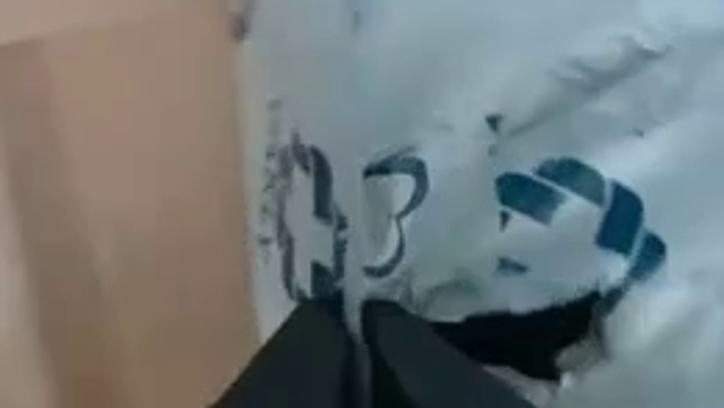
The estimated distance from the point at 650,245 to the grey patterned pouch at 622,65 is 22mm.
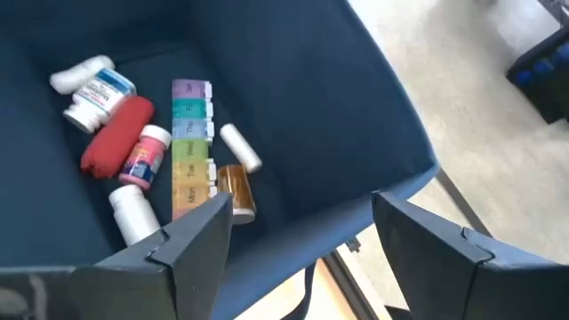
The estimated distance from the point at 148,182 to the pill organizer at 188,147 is 67mm.
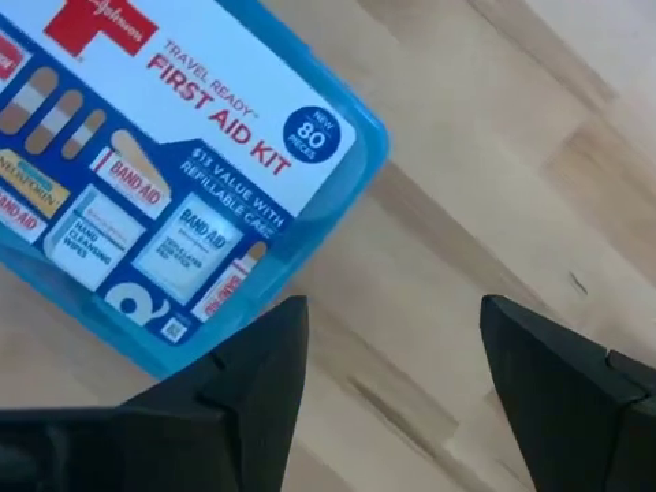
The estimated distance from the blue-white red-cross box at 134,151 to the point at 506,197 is 162mm.
